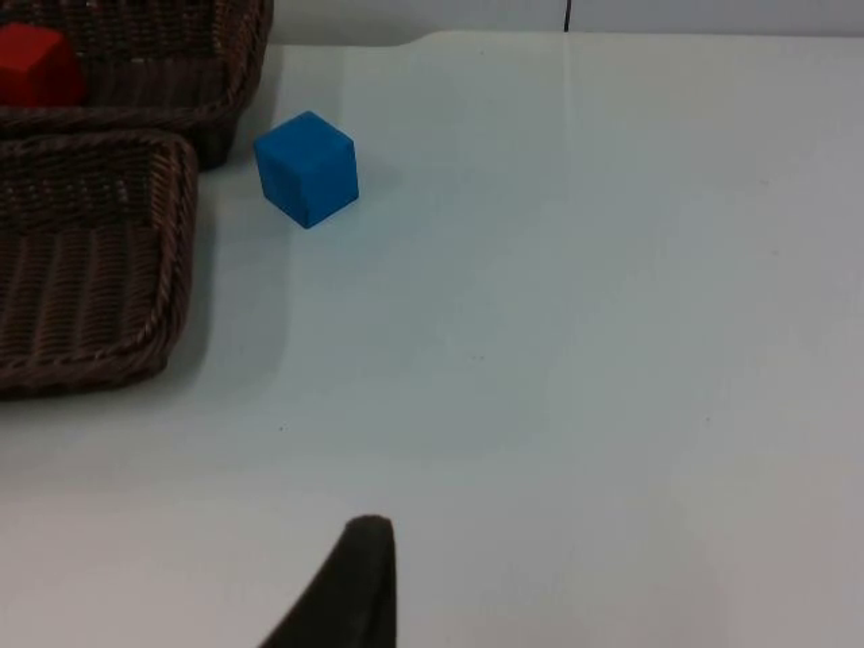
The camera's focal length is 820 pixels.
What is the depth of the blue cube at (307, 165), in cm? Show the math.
Real span ~ 6.9 cm
Endpoints: (282, 123), (335, 212)
Span in the image = sqrt((335 - 282)**2 + (212 - 123)**2) = 104 px
Depth = focal length * real span / span in the image = 820 * 6.9 / 104 = 54.4 cm
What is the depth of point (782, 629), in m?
0.387
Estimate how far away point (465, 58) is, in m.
0.706
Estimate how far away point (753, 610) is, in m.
0.393
